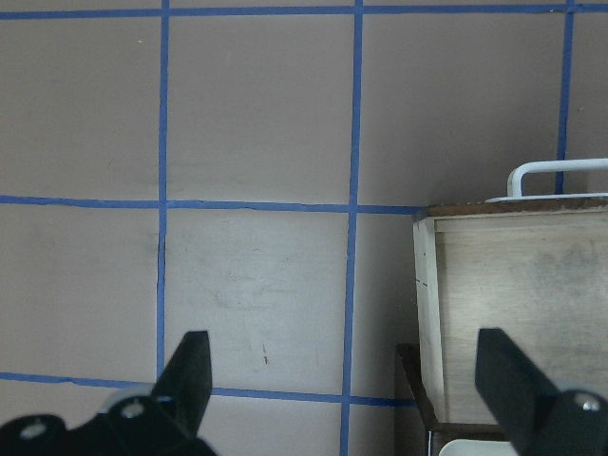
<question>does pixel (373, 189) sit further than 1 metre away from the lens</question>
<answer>nope</answer>
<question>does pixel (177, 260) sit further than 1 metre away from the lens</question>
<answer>nope</answer>
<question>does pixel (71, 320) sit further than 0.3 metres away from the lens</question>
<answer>yep</answer>
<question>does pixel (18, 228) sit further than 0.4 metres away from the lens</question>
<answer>yep</answer>
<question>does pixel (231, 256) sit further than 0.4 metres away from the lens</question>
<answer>yep</answer>
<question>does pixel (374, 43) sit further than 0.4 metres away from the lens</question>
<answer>yep</answer>
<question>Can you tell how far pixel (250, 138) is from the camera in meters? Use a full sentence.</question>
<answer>The range from the camera to pixel (250, 138) is 0.546 metres.</answer>
